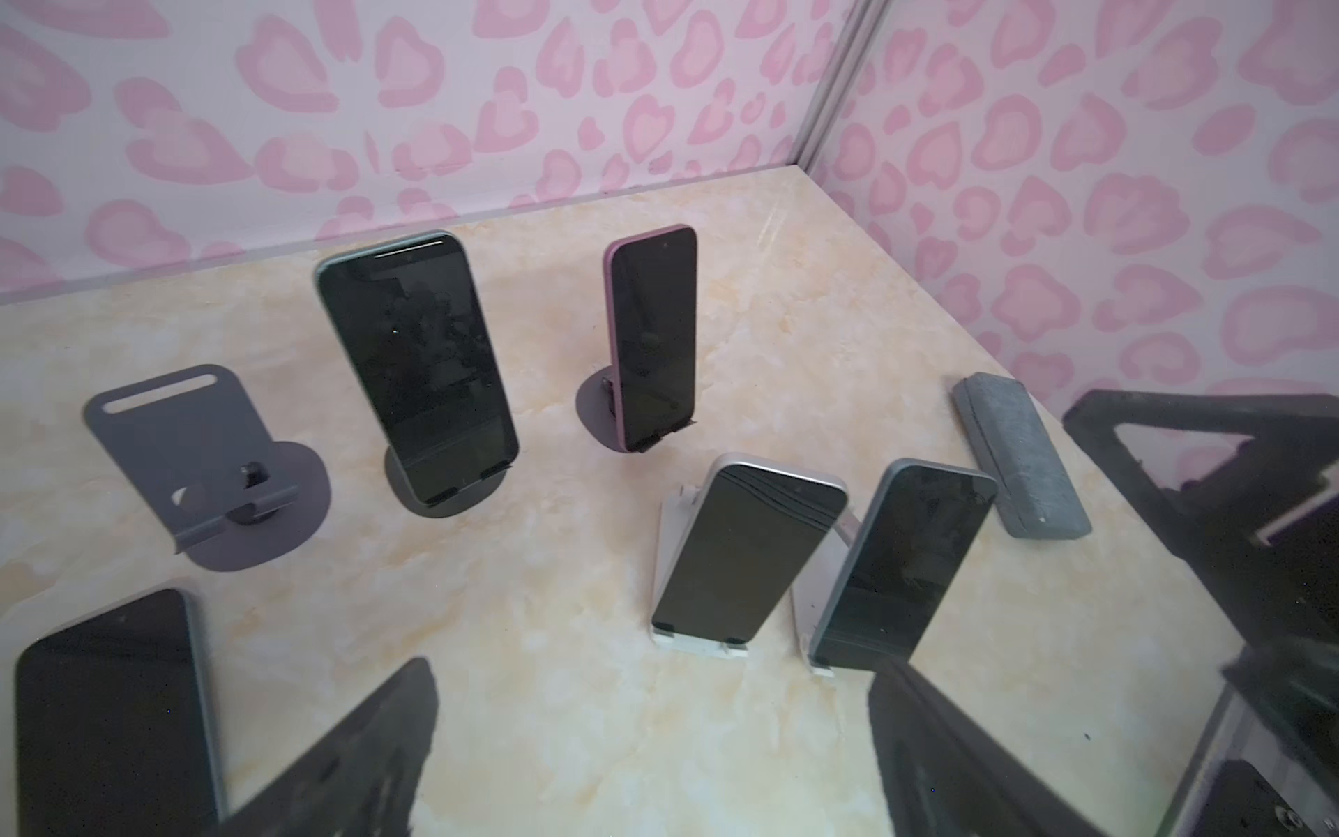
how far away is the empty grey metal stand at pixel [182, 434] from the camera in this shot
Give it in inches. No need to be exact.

9 inches, roughly.

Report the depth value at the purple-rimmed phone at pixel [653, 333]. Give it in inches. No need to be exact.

Looks like 13 inches.

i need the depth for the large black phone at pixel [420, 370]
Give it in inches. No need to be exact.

Around 10 inches.

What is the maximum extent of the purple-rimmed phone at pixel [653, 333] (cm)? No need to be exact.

It's 15 centimeters long.

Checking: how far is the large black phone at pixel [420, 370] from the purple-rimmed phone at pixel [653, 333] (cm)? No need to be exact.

About 14 centimeters, straight-line.

